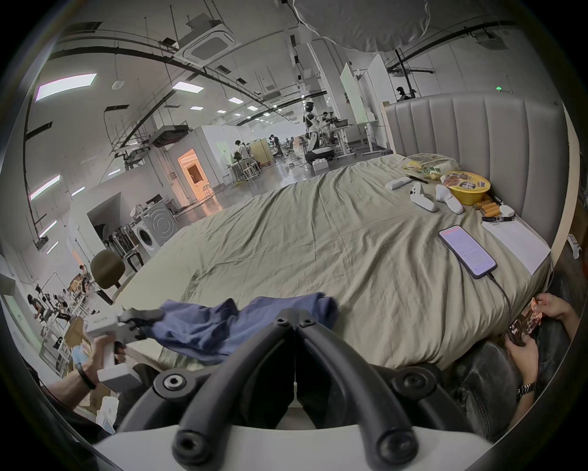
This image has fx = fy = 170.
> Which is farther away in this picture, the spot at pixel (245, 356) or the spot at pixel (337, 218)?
spot at pixel (337, 218)
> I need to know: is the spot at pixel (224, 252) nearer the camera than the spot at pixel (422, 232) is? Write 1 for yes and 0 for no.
0
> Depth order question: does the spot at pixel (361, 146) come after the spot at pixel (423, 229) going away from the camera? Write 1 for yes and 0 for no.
1
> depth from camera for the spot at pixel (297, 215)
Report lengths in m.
0.696
